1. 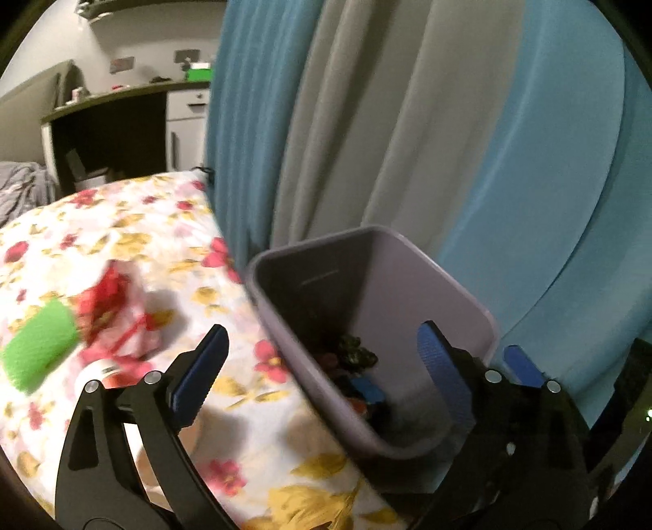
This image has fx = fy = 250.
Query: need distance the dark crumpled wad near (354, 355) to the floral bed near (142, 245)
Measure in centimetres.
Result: Roughly 39.0 centimeters.
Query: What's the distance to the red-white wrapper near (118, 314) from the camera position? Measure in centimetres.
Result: Close to 14.4 centimeters.
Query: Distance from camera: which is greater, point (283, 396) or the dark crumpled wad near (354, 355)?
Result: The farther one is the dark crumpled wad near (354, 355).
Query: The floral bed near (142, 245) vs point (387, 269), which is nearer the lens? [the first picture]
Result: Going with the floral bed near (142, 245).
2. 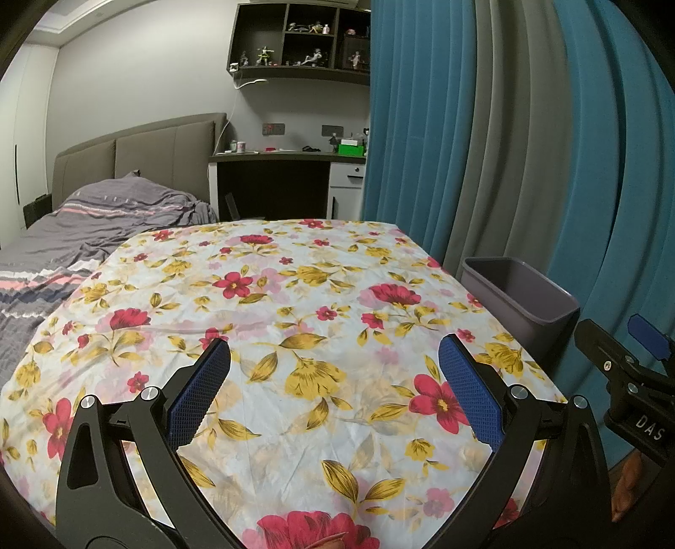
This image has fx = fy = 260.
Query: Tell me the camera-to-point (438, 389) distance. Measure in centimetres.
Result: Looks like 24.5 centimeters.
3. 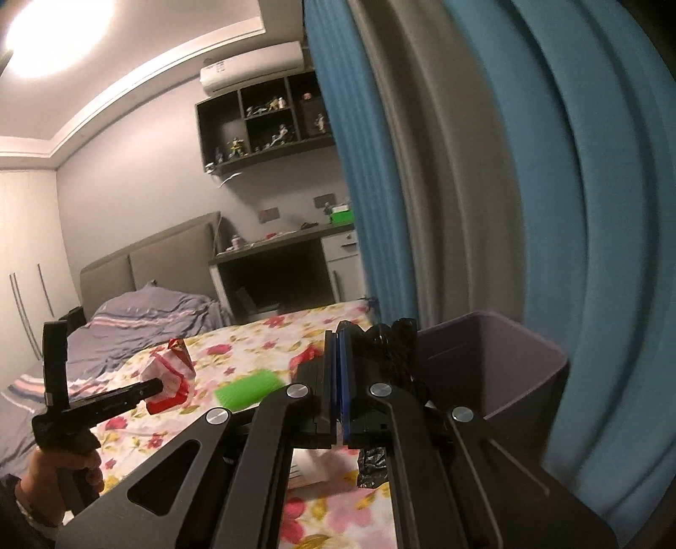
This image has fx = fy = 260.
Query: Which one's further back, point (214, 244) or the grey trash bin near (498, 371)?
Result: Point (214, 244) lies farther out.
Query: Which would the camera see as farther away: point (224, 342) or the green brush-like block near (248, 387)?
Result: The more distant is point (224, 342).
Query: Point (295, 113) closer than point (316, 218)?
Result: Yes
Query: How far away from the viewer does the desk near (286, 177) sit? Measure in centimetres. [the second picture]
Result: Roughly 154.1 centimeters from the viewpoint.
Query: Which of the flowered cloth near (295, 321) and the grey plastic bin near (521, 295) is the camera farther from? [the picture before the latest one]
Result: The grey plastic bin sits farther back.
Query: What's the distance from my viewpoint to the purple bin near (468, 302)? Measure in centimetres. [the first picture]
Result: 27.2 centimeters from the camera.
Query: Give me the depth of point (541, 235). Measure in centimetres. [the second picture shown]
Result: Roughly 45.8 centimeters from the viewpoint.
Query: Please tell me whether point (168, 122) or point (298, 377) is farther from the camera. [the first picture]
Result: That's point (168, 122).
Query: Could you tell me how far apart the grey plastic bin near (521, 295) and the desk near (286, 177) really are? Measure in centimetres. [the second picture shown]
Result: Around 144.0 centimeters.
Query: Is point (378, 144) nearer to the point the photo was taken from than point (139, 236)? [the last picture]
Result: Yes
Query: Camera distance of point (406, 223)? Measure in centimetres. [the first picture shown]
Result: Its depth is about 33.1 centimeters.
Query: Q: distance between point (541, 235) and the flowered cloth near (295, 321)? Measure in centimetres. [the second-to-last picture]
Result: I'd say 57.5 centimeters.
